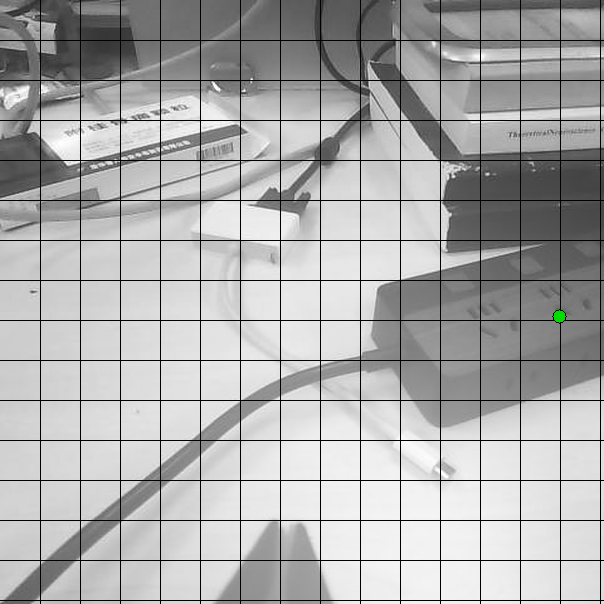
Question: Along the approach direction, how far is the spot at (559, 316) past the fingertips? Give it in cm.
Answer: approximately 16.9 centimeters

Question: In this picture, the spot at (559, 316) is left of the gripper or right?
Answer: right

